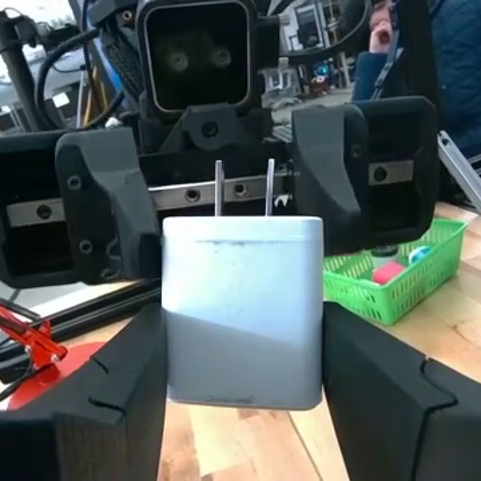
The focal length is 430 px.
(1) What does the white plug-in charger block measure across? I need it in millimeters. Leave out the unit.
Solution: 35
